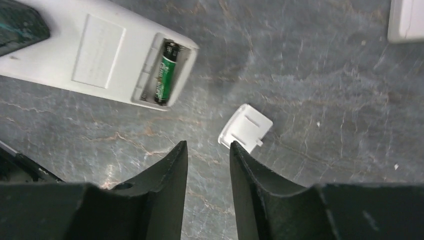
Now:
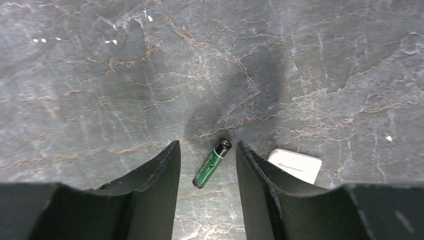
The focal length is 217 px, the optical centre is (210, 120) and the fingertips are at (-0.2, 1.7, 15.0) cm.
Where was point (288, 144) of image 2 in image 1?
[256, 105]
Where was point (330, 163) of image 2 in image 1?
[277, 127]
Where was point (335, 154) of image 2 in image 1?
[283, 122]
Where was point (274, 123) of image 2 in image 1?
[254, 87]
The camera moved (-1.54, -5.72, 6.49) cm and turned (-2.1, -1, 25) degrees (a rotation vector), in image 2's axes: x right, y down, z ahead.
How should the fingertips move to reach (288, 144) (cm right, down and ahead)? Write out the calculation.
Match in image 1: (256, 105)
Lens distortion: small
Corrected for the turn = (256, 105) rotated by (2.1, 1, -25) degrees = (248, 78)
Disparity in y = 78 - 144 = -66 px
Pixels from centre = 78 - 120 = -42 px
Depth = (focal length · move down - pixels from centre · move ahead) / disparity = (217 · (-5.72) - (-42) · 6.49) / (-66) = (-1241.24 - (-272.58)) / (-66) = -968.66 / (-66) = 14.7 cm
Right of the camera = (x - centre x) · depth / focal length = (288 - 210) · 14.7 / 217 = 5.3 cm
Down from the camera = (y - centre y) · depth / focal length = (144 - 120) · 14.7 / 217 = 1.6 cm
From the fingertips = (right, down, depth) - fingertips = (5.3, 1.6, 14.7) - (-0.2, 1.7, 15.0) = (5.5, -0.1, -0.3) cm
Between the fingers? no
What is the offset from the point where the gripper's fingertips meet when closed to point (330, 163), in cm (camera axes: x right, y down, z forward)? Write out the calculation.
Match in image 1: (277, 127)
Lens distortion: small
Corrected for the turn = (277, 127) rotated by (2.1, 1, -25) degrees = (276, 89)
Disparity in y = 89 - 163 = -74 px
Pixels from centre = 89 - 120 = -31 px
Depth = (focal length · move down - pixels from centre · move ahead) / disparity = (217 · (-5.72) - (-31) · 6.49) / (-74) = (-1241.24 - (-201.19)) / (-74) = -1040.05 / (-74) = 14.1 cm
Right of the camera = (x - centre x) · depth / focal length = (330 - 210) · 14.1 / 217 = 7.8 cm
Down from the camera = (y - centre y) · depth / focal length = (163 - 120) · 14.1 / 217 = 2.8 cm
From the fingertips = (right, down, depth) - fingertips = (7.8, 2.8, 14.1) - (-0.2, 1.7, 15.0) = (8.0, 1.1, -0.9) cm
Between the fingers? no
